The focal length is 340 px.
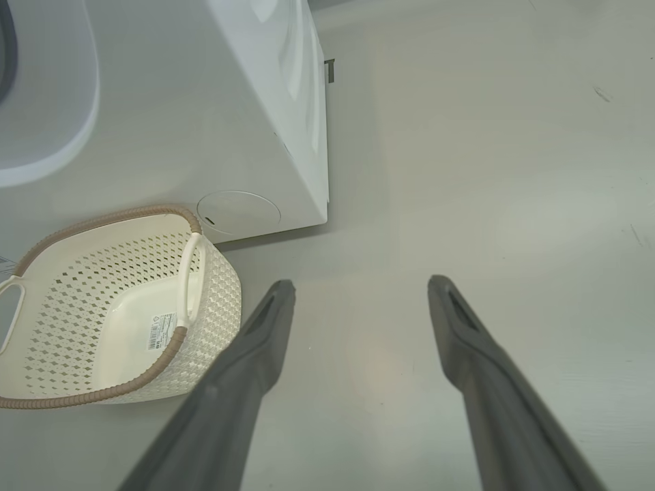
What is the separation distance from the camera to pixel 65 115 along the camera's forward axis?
1.140ft

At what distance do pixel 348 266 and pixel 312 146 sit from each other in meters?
0.18

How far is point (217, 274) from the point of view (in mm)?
418

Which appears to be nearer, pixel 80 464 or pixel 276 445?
pixel 276 445

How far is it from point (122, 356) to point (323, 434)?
0.33m

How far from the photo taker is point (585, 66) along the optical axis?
52.7 centimetres

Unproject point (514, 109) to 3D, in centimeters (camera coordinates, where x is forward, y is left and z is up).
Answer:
(52.6, -30.9, 22.5)

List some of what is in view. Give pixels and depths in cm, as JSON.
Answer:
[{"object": "basket", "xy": [83, 395], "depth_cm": 34.2}, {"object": "washing machine", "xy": [254, 102], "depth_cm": 31.6}]

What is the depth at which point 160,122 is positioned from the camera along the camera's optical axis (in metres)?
0.33

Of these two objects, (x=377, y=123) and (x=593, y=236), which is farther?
(x=377, y=123)

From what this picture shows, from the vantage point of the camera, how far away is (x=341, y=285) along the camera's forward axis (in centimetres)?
46.8

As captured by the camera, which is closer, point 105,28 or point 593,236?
point 105,28

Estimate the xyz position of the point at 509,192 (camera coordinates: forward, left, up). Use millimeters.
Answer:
(460, -261, 75)

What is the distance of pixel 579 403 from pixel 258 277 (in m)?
0.43

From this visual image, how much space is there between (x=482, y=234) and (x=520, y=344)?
149mm

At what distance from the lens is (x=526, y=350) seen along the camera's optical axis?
0.36 m

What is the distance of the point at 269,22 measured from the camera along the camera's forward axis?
36.9 centimetres

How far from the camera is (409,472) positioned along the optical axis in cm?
34.5
